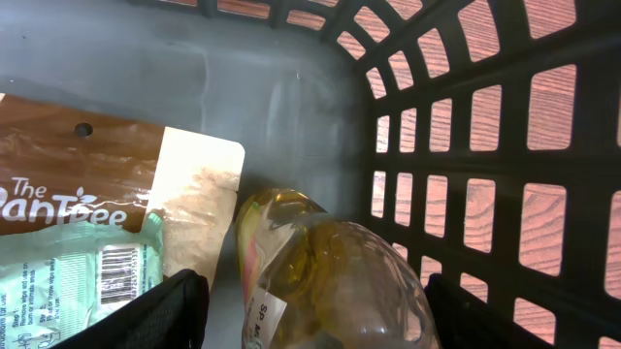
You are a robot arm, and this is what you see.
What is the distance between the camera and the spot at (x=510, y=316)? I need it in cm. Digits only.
10.0
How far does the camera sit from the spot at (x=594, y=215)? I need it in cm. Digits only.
8.0
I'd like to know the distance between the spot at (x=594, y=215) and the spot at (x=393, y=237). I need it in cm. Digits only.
9.1
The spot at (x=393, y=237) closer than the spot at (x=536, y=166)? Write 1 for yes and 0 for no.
0
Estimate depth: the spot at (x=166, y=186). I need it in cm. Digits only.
16.1
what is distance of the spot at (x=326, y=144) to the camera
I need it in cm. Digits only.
19.5
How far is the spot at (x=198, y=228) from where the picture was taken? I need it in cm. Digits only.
17.0
